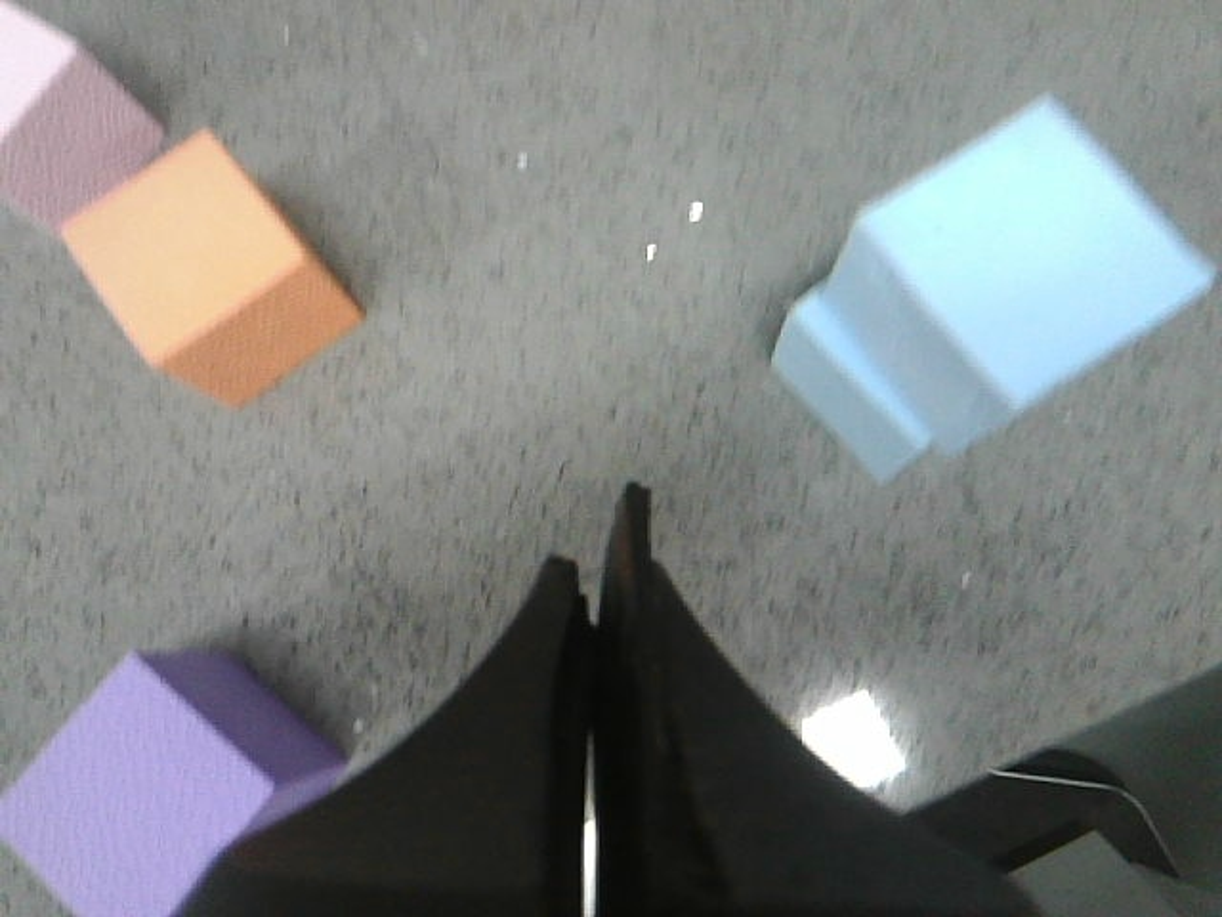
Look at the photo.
**Question:** Splitting the image down the middle and listing items per half, on which half's list, right or left, does the smoother block at 210,281 not appear?
**Answer:** right

**Question:** With the least rotation, the arm should get the smoother block at 210,281 off the edge of the image. Should the camera yaw left or right?
**Answer:** right

